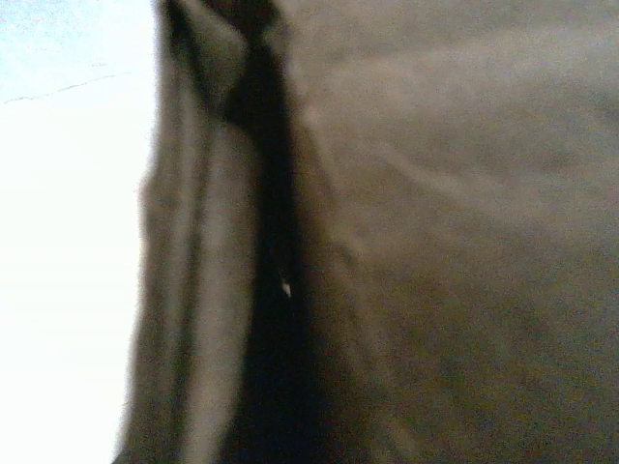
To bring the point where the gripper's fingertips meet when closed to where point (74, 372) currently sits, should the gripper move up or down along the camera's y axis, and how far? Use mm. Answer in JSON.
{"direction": "down", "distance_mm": 39}

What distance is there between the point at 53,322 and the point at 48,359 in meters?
0.019

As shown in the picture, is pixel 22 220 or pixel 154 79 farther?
pixel 154 79

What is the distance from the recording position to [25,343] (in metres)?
0.181

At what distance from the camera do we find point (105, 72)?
198 mm

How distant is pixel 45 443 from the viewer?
192 millimetres

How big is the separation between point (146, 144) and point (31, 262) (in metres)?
0.086

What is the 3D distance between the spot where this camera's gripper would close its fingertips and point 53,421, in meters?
0.177

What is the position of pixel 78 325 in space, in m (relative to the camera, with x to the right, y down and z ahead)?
(-0.119, 0.049, 0.199)

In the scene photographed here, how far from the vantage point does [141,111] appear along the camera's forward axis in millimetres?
215

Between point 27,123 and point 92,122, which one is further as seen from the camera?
point 92,122

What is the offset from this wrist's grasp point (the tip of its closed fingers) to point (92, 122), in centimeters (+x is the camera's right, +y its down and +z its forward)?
(-11.1, -9.3, 10.3)

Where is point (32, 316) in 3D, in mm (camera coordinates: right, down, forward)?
(-132, 40, 182)

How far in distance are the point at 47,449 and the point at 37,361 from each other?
0.048m

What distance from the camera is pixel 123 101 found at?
0.206 meters

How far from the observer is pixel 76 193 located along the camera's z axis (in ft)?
0.632

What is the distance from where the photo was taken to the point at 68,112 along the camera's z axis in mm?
186

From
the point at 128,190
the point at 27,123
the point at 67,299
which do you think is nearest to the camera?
the point at 27,123

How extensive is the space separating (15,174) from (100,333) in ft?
0.302

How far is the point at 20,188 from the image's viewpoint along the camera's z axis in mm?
174

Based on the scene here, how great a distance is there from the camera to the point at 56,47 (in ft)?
0.589

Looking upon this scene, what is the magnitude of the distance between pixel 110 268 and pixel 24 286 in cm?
4.0

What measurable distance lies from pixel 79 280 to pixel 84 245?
0.75 inches

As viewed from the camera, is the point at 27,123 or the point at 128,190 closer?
the point at 27,123

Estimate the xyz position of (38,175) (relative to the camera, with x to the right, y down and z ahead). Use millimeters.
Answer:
(-126, -28, 179)

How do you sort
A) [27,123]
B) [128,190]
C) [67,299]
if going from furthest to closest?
[128,190] > [67,299] > [27,123]
